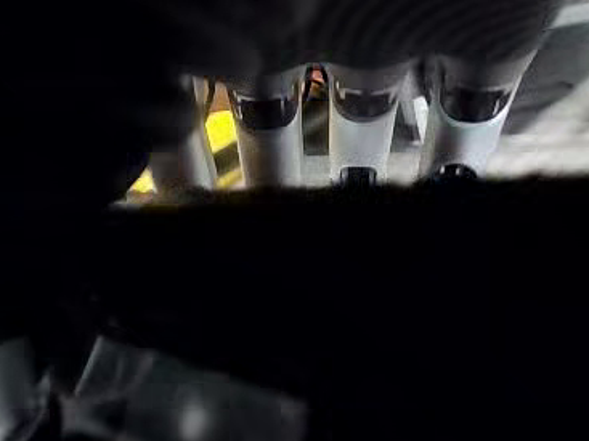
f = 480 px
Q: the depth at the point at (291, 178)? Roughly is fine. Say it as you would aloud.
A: sixteen centimetres
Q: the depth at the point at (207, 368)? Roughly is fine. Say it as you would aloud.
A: ten centimetres
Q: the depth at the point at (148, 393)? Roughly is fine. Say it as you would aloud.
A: ten centimetres
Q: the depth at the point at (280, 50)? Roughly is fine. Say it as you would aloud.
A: seven centimetres
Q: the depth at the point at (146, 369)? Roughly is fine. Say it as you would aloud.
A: eleven centimetres
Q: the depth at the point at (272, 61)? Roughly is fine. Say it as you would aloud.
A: nine centimetres
